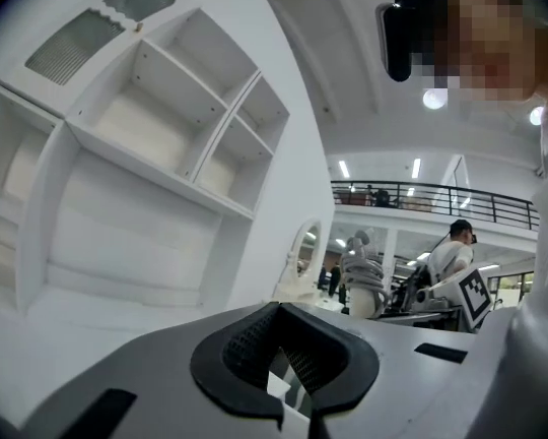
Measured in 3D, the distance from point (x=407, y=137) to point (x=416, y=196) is 178 centimetres.
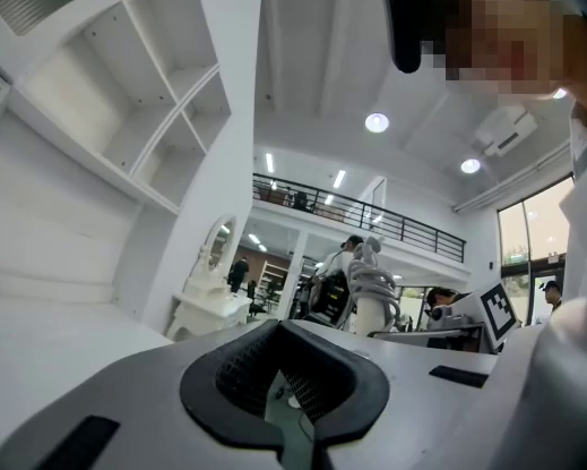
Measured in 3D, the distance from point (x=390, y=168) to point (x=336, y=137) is 187 centimetres.
